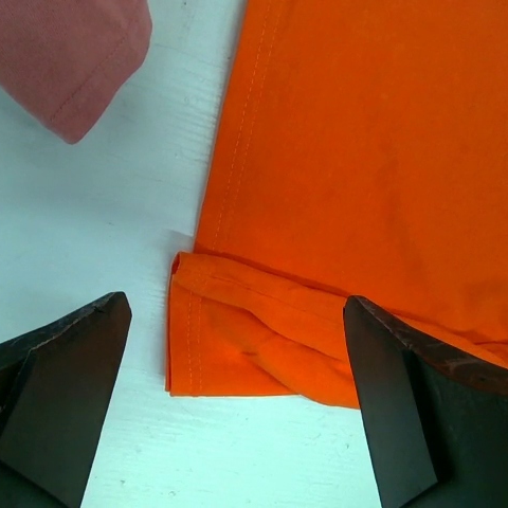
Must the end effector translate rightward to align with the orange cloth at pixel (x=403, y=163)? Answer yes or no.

Yes.

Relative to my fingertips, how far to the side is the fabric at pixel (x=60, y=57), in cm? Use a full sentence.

In the left-right direction, the fabric at pixel (x=60, y=57) is displaced from the claw by 6.2 cm to the left.

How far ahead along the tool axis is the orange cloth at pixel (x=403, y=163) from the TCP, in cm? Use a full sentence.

For the fingertips to be even with the orange cloth at pixel (x=403, y=163), the arm must advance 11.3 cm.

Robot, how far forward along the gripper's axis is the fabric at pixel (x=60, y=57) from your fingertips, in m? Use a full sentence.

The along-axis distance from the fingertips to the fabric at pixel (x=60, y=57) works out to 0.065 m.

